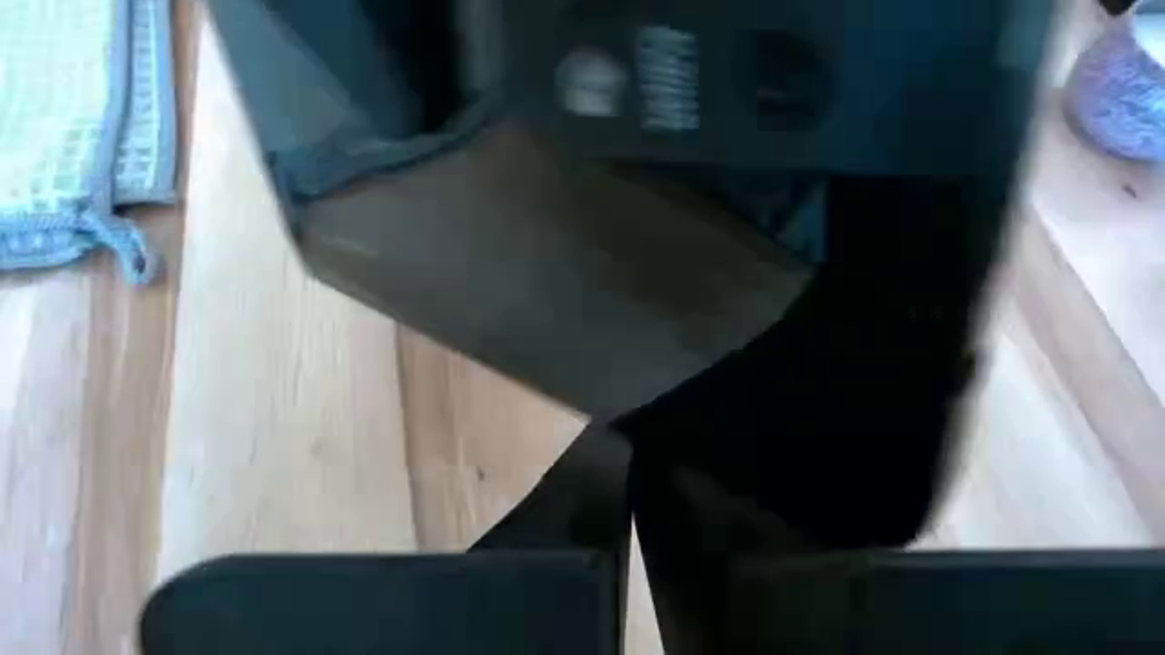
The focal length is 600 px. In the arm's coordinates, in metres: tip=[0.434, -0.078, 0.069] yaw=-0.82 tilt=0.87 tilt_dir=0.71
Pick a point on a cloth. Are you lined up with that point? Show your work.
Cloth: at (86, 57)
Where the gripper would land if lowered straight down: (602, 512)
Gap right in the image ≈ -0.203 m
Gap up in the image ≈ 0.168 m
Image right, in the arm's axes = (cos(yaw), sin(yaw)) = (cos(-0.82), sin(-0.82)) = (0.682, -0.731)
Image up, in the arm's axes = (-sin(yaw), cos(yaw)) = (0.731, 0.682)
Move = gap right · image right + gap up · image up = -0.203 · (0.682, -0.731) + 0.168 · (0.731, 0.682) = (-0.016, 0.263) m
New position = tip + move = (0.434, -0.078) + (-0.016, 0.263) = (0.418, 0.185) m
Length of the move = √((-0.016)² + 0.263²) = 0.263 m
Lined up (within 0.02 m)? 0.263 ≥ 0.02, so no
